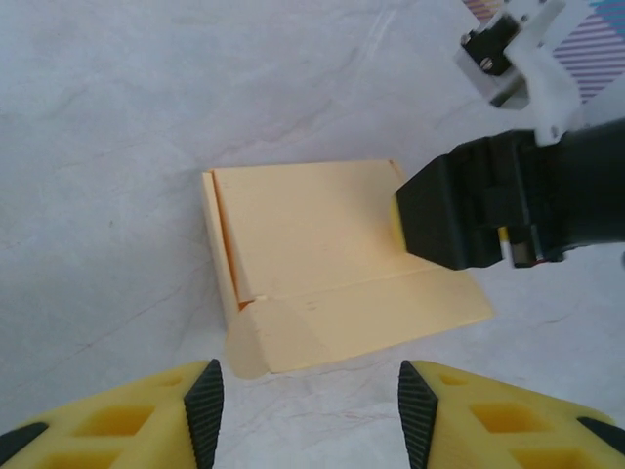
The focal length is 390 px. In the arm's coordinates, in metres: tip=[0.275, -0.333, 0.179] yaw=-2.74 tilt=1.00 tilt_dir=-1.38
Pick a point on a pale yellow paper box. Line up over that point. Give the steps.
Pale yellow paper box: pixel (319, 287)
Spot straight below the gripper: (224, 423)
Offset right in the picture ≈ 0.038 m
Offset up in the picture ≈ 0.064 m
Picture right, in the arm's axes = (cos(yaw), sin(yaw)) = (cos(-2.74), sin(-2.74)) = (-0.920, -0.391)
Picture up, in the arm's axes = (-sin(yaw), cos(yaw)) = (0.391, -0.920)
Move = offset right × picture right + offset up × picture up = 0.038 × (-0.920, -0.391) + 0.064 × (0.391, -0.920) = (-0.010, -0.074) m
Target = tip + move = (0.275, -0.333) + (-0.010, -0.074) = (0.265, -0.407) m
Distance to move = √((-0.010)² + (-0.074)²) = 0.075 m
Lined up already (within 0.02 m)? 0.075 ≥ 0.02, so no
